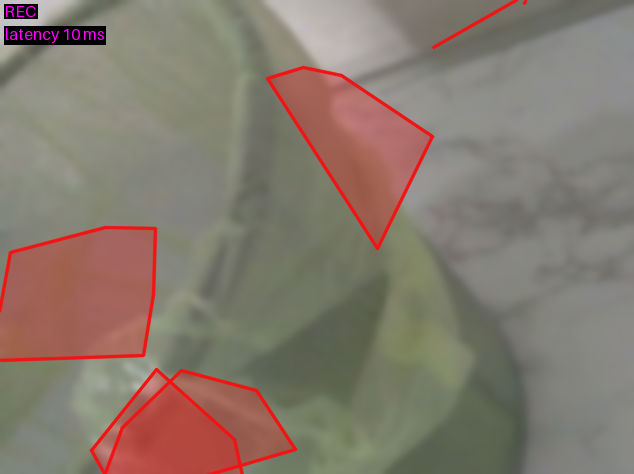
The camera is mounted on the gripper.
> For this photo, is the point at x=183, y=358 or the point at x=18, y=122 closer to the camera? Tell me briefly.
The point at x=183, y=358, by the look of it.
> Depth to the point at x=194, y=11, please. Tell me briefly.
About 0.298 meters from the camera.
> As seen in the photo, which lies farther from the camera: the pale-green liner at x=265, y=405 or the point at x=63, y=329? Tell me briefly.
My answer is the point at x=63, y=329.
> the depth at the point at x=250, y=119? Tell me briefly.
0.221 meters from the camera.
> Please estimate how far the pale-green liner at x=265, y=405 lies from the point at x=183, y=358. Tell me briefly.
Approximately 0.033 meters.
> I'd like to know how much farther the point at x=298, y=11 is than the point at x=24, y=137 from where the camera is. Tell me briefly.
About 0.207 meters.
